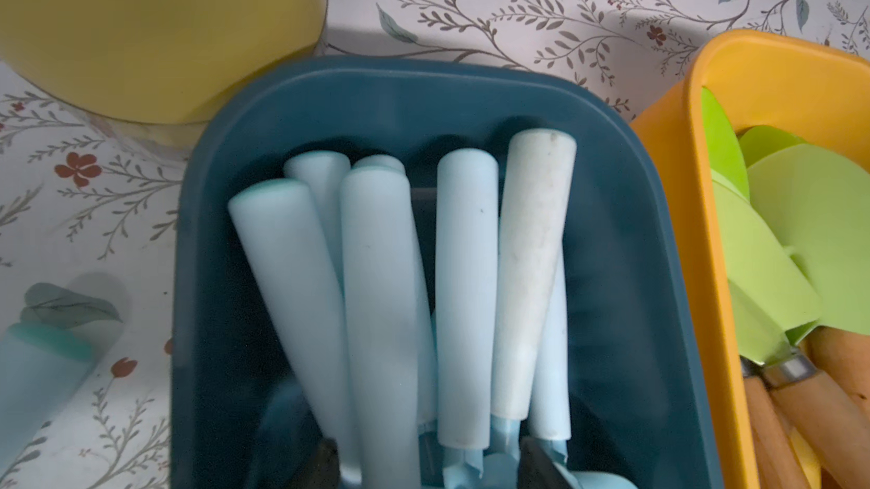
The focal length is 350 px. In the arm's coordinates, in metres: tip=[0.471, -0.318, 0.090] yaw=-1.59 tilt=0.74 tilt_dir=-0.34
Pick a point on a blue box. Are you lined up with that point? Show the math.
Blue box: at (630, 269)
Spot straight below the gripper: (414, 444)
Offset right in the image ≈ 0.096 m
Offset up in the image ≈ 0.056 m
Image right, in the arm's axes = (cos(yaw), sin(yaw)) = (cos(-1.59), sin(-1.59)) = (-0.019, -1.000)
Image up, in the arm's axes = (-sin(yaw), cos(yaw)) = (1.000, -0.019)
Move = offset right × image right + offset up × image up = 0.096 × (-0.019, -1.000) + 0.056 × (1.000, -0.019) = (0.054, -0.097) m
Target = tip + move = (0.471, -0.318) + (0.054, -0.097) = (0.525, -0.415) m
Distance to move = √(0.054² + (-0.097)²) = 0.111 m
Lined up (within 0.02 m)? 0.111 ≥ 0.02, so no
